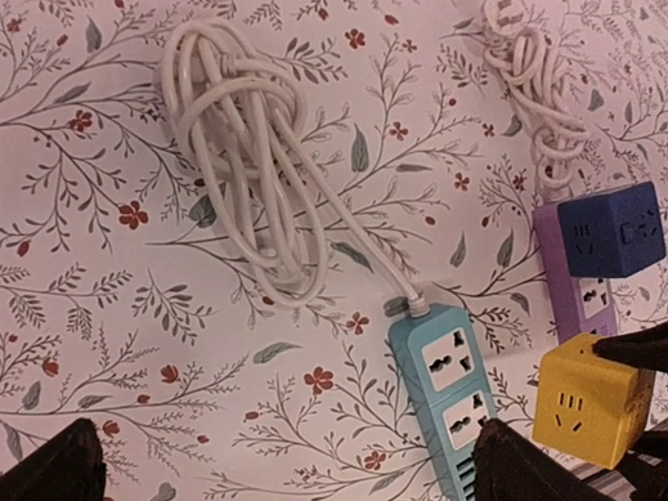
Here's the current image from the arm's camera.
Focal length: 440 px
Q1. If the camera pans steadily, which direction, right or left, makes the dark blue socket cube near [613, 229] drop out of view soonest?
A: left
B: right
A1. A: left

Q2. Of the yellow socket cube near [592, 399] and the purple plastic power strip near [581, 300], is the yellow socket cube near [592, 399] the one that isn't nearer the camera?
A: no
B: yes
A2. A: no

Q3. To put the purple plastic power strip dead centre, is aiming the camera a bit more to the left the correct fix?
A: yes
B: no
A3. B: no

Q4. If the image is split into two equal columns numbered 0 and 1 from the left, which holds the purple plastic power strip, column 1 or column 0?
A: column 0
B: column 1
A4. B: column 1

